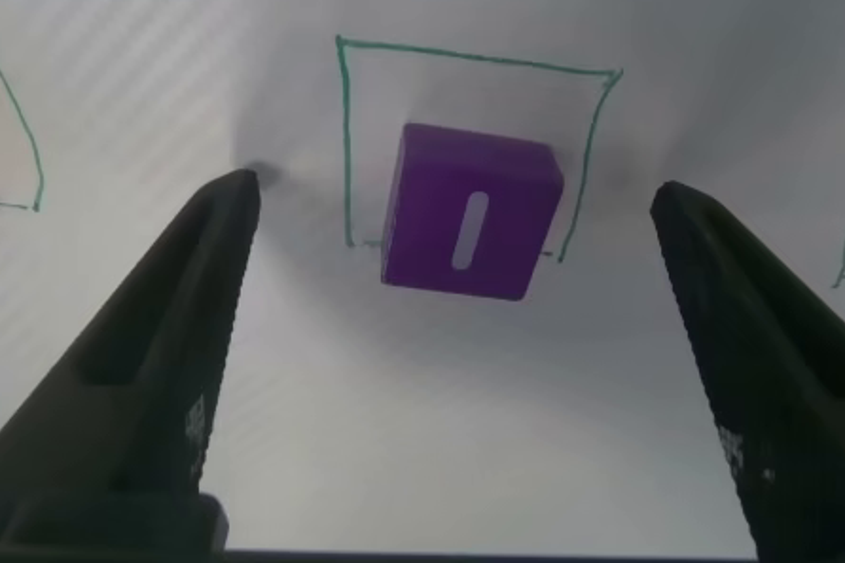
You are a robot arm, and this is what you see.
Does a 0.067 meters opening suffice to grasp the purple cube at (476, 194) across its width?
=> yes
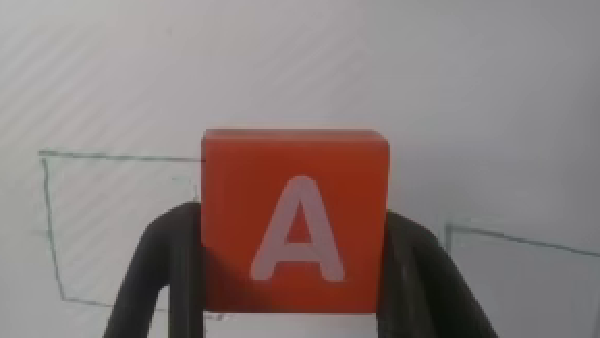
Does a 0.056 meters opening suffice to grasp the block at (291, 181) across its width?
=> yes
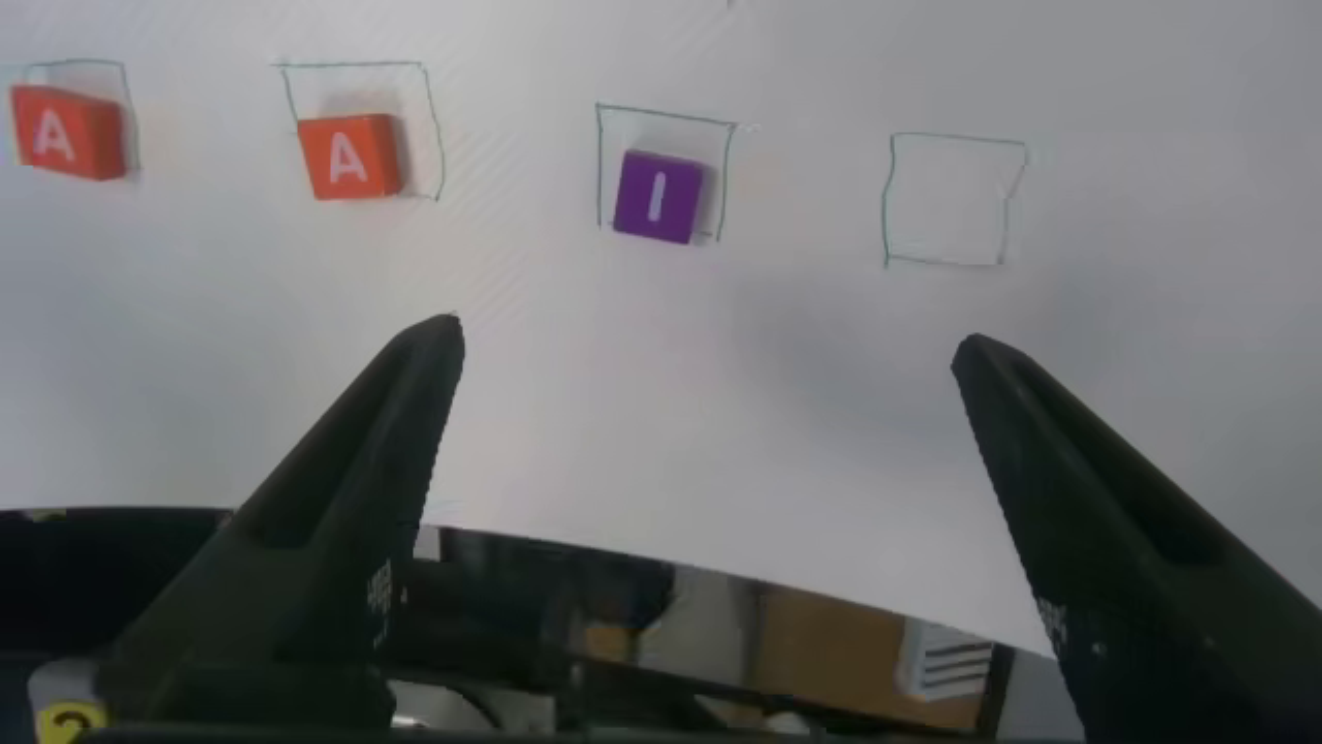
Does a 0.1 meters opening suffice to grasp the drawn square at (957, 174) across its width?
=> yes
